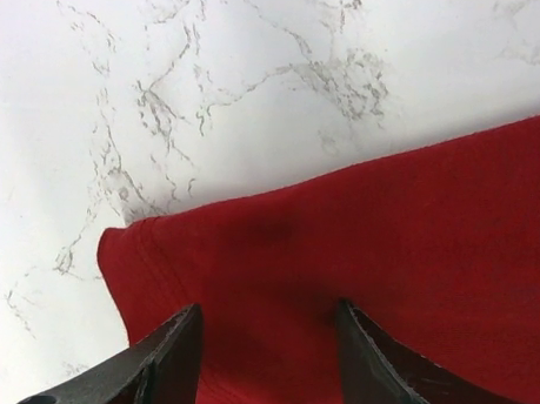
Which side of the marble at (x=66, y=107) is its far side from the gripper, right or left, as the camera sees it?
Answer: Left
Does the red cloth at (x=490, y=246) come after or before the image centre in a right-to-left scan?
Answer: Before
